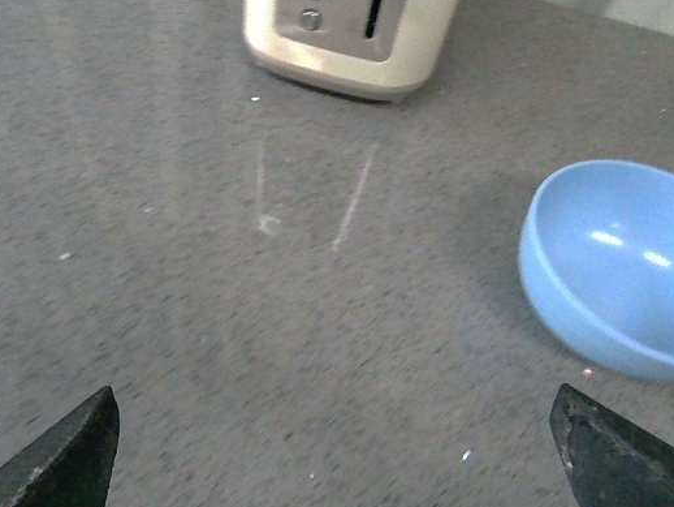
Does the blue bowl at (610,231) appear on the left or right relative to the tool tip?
Pretty sure it's right.
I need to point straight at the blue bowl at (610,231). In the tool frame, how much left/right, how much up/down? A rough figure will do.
You'd move 0.20m right and 0.06m down.
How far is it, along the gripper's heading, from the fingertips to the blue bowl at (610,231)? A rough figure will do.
Roughly 0.23m ahead of the tips.
